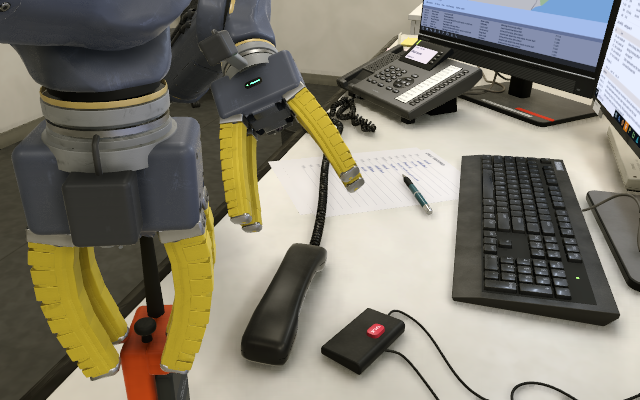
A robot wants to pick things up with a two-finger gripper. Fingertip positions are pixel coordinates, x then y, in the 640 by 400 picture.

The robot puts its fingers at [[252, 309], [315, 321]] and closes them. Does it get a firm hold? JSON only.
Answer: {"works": true}

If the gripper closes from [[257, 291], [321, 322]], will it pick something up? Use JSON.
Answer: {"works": true}

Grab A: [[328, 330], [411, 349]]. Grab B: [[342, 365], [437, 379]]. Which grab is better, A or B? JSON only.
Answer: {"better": "A", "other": "finger_hits_object"}

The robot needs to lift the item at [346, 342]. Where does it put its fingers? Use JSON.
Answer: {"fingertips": [[317, 340], [407, 352]]}

